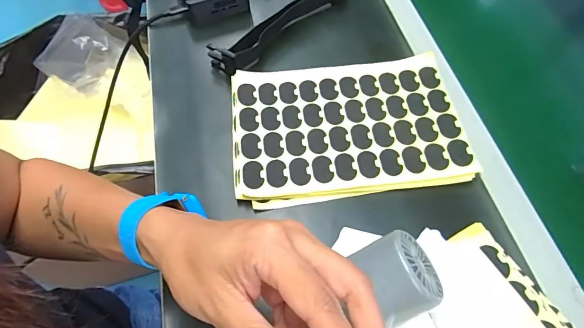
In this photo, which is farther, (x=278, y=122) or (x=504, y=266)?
(x=278, y=122)

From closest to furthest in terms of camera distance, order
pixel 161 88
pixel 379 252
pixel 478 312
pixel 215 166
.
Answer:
pixel 379 252, pixel 478 312, pixel 215 166, pixel 161 88

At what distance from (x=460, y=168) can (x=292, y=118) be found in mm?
169

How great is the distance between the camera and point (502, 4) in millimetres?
661

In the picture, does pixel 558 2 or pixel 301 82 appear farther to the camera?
pixel 558 2

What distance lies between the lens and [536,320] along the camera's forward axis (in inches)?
11.10

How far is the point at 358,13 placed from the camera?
489 mm

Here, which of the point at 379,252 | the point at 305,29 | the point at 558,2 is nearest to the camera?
the point at 379,252

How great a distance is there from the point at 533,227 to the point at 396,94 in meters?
0.180

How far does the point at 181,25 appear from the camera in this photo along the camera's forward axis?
18.91 inches

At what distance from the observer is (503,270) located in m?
0.302

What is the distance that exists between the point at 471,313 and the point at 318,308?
19.0 cm

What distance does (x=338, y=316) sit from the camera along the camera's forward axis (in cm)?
15.7

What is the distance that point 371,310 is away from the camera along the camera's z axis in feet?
0.561

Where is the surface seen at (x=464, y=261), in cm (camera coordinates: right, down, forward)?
(14.3, 8.1, 31.0)

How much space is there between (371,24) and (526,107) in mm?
433

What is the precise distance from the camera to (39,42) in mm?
784

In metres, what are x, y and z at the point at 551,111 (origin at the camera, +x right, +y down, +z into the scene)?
(0.486, -0.098, 0.699)

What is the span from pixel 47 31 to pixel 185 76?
21.83 inches

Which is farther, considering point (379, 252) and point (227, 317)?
point (379, 252)

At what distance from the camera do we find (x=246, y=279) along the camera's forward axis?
179 mm

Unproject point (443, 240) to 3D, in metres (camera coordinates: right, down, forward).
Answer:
(0.130, 0.065, 0.320)

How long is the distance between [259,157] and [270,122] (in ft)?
0.145
